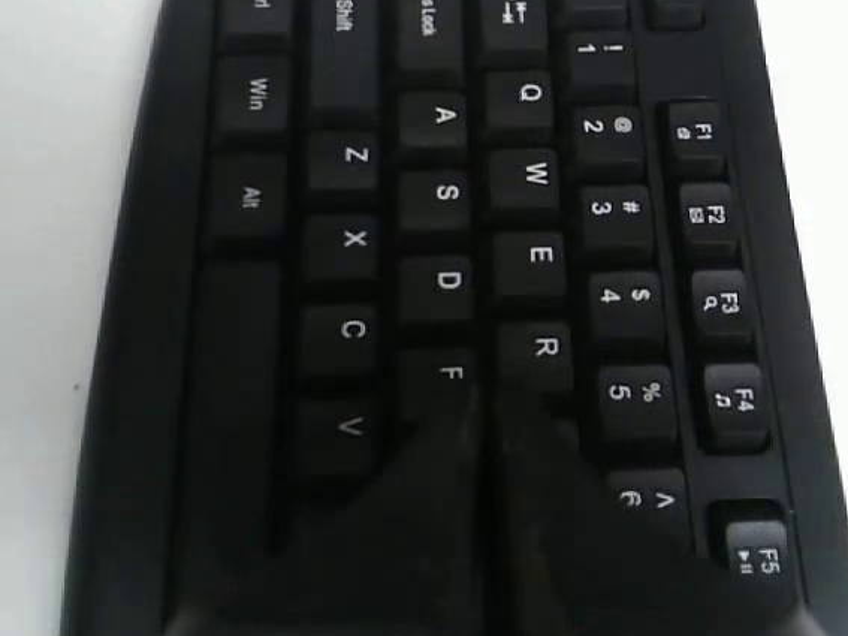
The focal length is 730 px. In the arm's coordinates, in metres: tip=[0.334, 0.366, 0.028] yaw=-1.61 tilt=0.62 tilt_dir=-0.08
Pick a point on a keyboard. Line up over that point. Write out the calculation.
Keyboard: pixel (613, 443)
Where the gripper would land: (481, 470)
Offset right in the picture ≈ 0.025 m
Offset up in the picture ≈ 0.006 m
Picture right, in the arm's axes = (cos(yaw), sin(yaw)) = (cos(-1.61), sin(-1.61)) = (-0.039, -0.999)
Picture up, in the arm's axes = (-sin(yaw), cos(yaw)) = (0.999, -0.039)
Move = offset right · picture right + offset up · picture up = 0.025 · (-0.039, -0.999) + 0.006 · (0.999, -0.039) = (0.005, -0.025) m
Target = tip + move = (0.334, 0.366) + (0.005, -0.025) = (0.339, 0.341) m
Length of the move = √(0.005² + (-0.025)²) = 0.025 m
Already lined up (within 0.02 m)? 0.025 ≥ 0.02, so no
